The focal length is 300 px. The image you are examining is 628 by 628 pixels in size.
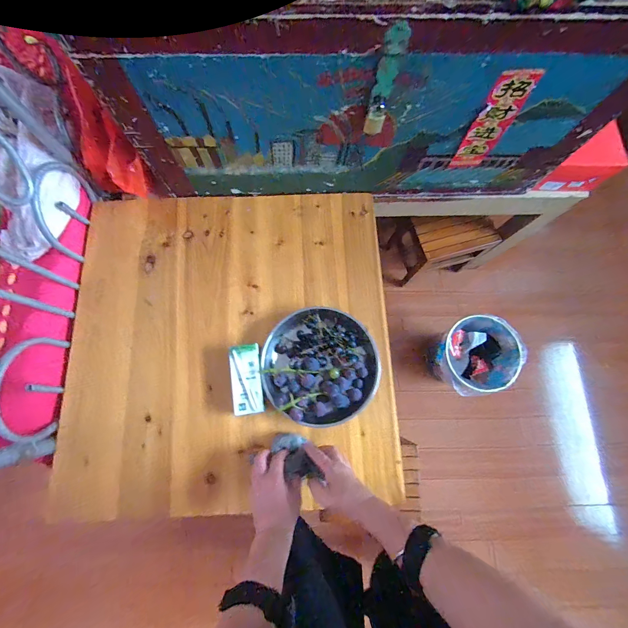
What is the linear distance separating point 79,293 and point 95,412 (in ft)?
0.846

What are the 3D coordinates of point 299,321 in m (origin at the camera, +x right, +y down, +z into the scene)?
(-0.029, 0.016, 0.609)

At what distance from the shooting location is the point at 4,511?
0.533 metres

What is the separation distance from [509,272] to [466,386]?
46.6cm

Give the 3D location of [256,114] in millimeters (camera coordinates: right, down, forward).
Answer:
(-98, -337, 502)

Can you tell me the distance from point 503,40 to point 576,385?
1.188 meters

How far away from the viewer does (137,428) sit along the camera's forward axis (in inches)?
22.55

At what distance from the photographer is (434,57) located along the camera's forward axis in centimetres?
43.2

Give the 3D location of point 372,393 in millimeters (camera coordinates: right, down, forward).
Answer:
(115, 156, 585)

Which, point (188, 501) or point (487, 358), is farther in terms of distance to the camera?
point (487, 358)

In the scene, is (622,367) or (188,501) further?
(622,367)

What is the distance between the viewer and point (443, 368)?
95.4cm

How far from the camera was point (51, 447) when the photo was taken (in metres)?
0.559

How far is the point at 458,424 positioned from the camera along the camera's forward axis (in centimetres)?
134.8

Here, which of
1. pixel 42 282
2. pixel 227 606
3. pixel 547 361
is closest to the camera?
pixel 227 606

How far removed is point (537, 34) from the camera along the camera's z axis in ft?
1.312

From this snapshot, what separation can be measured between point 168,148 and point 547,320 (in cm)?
127.4

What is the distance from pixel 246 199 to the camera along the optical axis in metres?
0.696

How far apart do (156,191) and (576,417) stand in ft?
5.259

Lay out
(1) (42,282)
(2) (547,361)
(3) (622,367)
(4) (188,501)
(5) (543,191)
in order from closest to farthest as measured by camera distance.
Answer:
(4) (188,501)
(1) (42,282)
(5) (543,191)
(3) (622,367)
(2) (547,361)

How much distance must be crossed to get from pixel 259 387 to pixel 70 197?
1.955 ft

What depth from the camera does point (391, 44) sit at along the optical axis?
410mm

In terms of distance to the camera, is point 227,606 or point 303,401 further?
point 303,401
